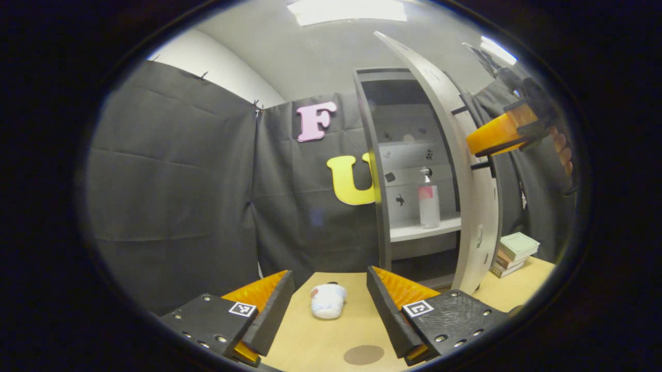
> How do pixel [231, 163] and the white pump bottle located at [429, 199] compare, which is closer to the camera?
white pump bottle located at [429, 199]
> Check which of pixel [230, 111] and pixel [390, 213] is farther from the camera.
pixel [230, 111]
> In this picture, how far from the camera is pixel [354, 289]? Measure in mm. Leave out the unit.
664
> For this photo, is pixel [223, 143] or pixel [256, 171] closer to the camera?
pixel [223, 143]
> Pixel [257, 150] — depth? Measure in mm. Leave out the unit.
1203
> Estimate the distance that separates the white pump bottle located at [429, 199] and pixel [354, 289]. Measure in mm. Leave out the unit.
601
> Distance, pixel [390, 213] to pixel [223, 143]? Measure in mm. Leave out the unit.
1134
